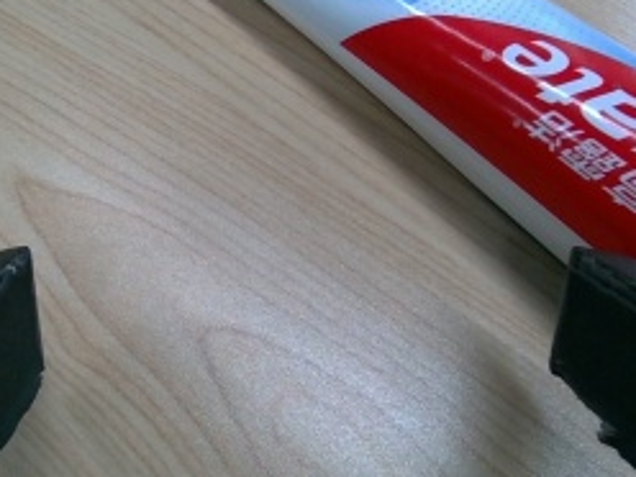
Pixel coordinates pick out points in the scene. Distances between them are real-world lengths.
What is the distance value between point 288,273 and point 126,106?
61 mm

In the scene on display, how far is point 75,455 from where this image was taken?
0.317ft

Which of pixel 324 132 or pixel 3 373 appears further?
pixel 324 132

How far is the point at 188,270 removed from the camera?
117 millimetres

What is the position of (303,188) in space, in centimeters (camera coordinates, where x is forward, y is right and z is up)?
(13.0, -0.4, 1.2)

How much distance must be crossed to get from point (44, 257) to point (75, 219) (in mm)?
11

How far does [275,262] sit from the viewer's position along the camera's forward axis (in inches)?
4.73

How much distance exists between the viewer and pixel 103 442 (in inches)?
3.88

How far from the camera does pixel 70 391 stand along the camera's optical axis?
0.10 meters

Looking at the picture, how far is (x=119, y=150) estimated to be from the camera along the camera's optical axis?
0.13 m

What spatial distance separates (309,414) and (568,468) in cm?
4.7

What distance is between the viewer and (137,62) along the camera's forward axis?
144 mm

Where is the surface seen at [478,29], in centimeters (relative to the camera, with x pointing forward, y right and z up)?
(11.7, 3.2, 4.2)

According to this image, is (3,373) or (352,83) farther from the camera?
(352,83)

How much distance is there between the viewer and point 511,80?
11.2 cm

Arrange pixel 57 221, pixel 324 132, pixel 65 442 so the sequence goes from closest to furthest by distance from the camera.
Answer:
pixel 65 442 < pixel 57 221 < pixel 324 132

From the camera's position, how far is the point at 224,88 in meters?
0.14

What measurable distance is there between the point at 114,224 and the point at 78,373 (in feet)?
0.11

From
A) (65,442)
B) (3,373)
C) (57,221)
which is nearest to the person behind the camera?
(3,373)

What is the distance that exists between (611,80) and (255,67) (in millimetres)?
81

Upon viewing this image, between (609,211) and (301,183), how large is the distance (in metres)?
0.06

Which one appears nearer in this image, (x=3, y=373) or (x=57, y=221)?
(x=3, y=373)

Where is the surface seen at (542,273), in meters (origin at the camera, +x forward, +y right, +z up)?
(0.126, 0.047, -0.007)
